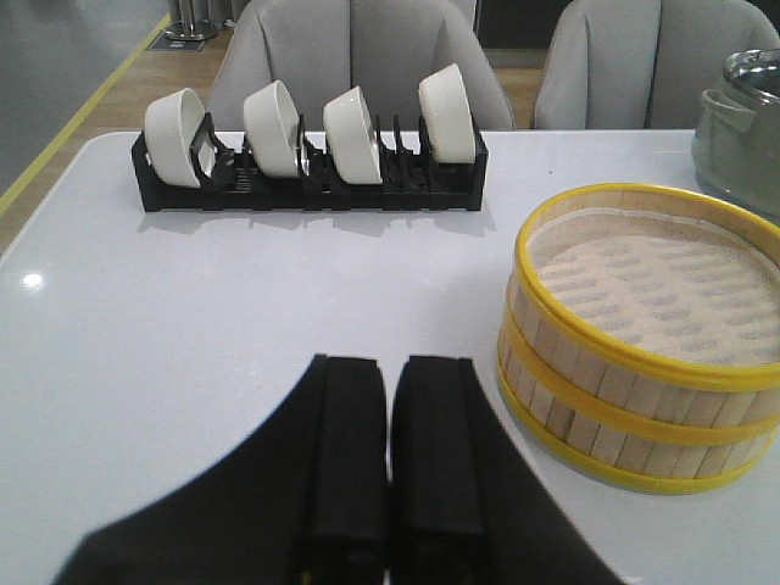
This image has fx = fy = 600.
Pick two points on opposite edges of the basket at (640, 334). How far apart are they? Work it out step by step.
Real span ≈ 24.9 cm
Edges: (638, 184), (638, 489)
Apparent span = 489 - 184 = 305 px
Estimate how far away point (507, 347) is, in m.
0.480
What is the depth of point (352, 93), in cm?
69.9
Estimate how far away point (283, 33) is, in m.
0.959
